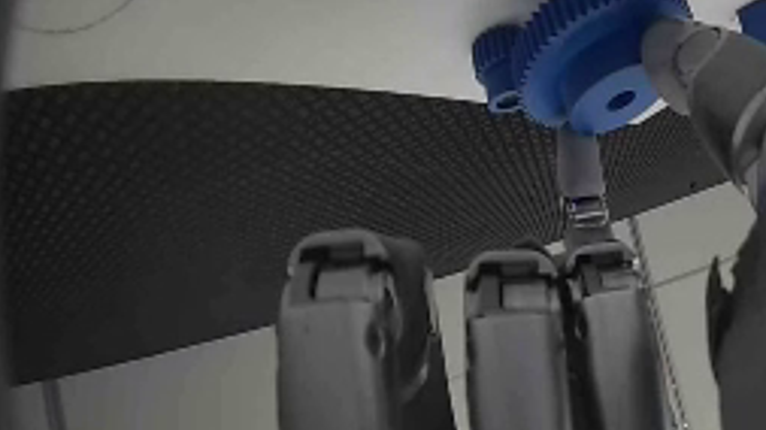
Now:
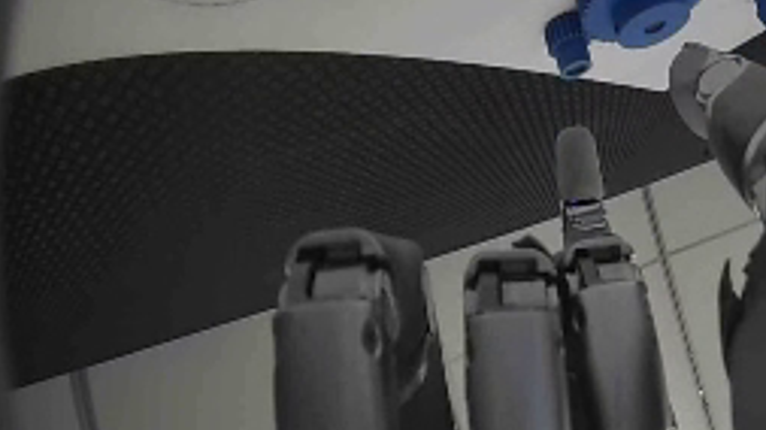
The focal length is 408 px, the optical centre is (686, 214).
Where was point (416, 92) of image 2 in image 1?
[330, 124]
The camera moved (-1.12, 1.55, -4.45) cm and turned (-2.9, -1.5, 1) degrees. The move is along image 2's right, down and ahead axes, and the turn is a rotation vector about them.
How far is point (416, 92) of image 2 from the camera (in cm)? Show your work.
Same point in image 1: (330, 124)
Lens distortion: too large to triangulate
Estimated depth ≈ 18.3 cm
